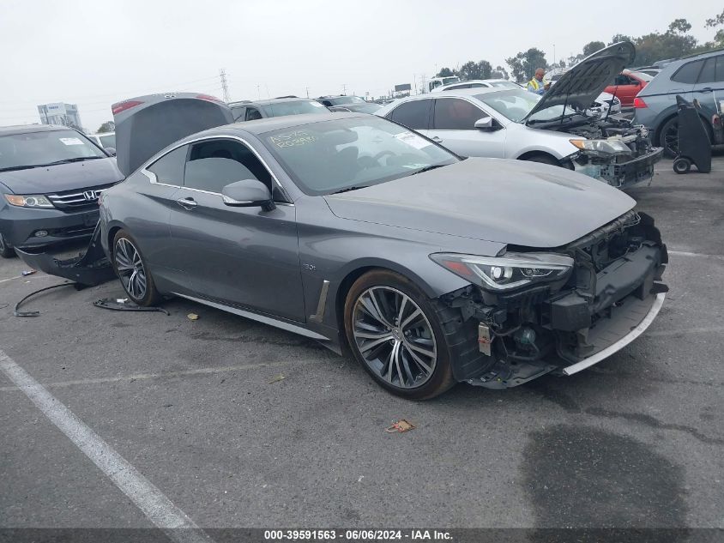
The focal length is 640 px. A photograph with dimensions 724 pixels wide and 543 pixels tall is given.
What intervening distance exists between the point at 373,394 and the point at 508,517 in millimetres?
1377

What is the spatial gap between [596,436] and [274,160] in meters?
2.68

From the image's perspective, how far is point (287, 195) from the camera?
4.25 m

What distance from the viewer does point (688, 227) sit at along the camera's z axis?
22.8 ft

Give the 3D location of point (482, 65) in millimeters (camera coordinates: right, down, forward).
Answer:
(14490, -24757, 76554)

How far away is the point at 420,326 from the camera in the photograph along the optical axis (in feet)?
11.8

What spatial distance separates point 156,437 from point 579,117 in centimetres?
718

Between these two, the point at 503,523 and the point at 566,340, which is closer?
the point at 503,523

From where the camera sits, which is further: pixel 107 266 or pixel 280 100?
pixel 280 100

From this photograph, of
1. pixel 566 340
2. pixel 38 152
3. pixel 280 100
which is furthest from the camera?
pixel 280 100

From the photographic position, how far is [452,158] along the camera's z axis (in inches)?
200

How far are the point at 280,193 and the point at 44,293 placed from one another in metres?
4.17

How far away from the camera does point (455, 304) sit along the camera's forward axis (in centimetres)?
337

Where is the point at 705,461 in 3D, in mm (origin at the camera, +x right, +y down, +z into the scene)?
(1593, 879, 2952)

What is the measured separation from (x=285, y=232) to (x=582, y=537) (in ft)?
8.31

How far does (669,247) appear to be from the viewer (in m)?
6.27

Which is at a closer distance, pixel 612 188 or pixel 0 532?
pixel 0 532

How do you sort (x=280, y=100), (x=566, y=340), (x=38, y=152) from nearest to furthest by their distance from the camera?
(x=566, y=340), (x=38, y=152), (x=280, y=100)

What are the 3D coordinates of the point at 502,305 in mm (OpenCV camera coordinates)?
(721, 177, 3275)

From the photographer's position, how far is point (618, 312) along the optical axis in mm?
3778

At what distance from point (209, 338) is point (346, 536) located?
280 cm

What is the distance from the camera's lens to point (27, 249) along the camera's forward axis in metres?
8.24

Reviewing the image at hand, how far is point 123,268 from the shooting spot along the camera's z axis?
6123mm
